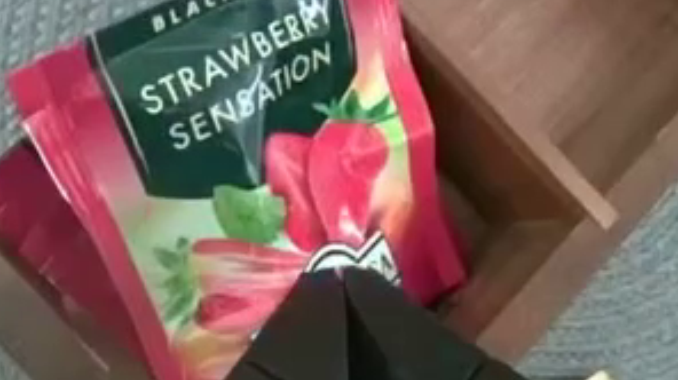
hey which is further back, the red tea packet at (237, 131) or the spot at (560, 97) spot at (560, 97)
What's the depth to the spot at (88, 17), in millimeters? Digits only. 159
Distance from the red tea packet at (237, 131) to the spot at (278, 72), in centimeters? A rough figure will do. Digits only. 1
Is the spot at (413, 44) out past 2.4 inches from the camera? yes
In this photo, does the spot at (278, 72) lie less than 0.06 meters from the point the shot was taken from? no
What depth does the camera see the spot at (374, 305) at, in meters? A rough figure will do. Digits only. 0.09
